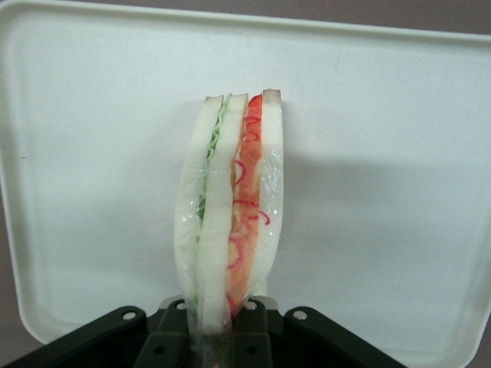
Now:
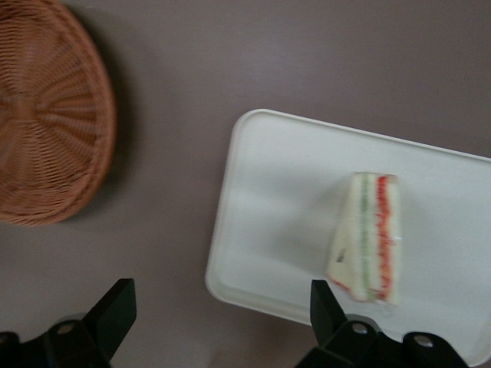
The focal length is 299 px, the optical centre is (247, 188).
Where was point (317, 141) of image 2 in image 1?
[137, 53]
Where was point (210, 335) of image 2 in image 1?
out of view
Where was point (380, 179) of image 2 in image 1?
[250, 102]
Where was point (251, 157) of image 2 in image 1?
[35, 102]
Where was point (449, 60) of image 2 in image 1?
out of view
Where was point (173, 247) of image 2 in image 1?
out of view
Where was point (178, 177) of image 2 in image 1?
out of view
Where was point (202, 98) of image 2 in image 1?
out of view
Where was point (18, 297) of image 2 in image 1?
out of view
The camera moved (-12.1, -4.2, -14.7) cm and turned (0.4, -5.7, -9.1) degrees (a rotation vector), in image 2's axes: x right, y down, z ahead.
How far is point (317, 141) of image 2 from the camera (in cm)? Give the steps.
In image 1: (137, 53)
Lens distortion: small
Without the rotation = (137, 53) rotated by (-0.4, 5.7, 9.1) degrees = (191, 46)
Disparity in x = 191 - 317 = -126 px
Pixels from centre = 191 - 247 = -56 px
Depth = (focal length × move right - pixels from centre × move ahead) / disparity = (299 × (-12.1) - (-56) × (-14.7)) / (-126) = (-3617.9 - 823.2) / (-126) = -4441.1 / (-126) = 35.2 cm
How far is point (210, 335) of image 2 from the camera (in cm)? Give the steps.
In image 1: out of view, so can't triangulate
Estimated depth ≈ 44.4 cm
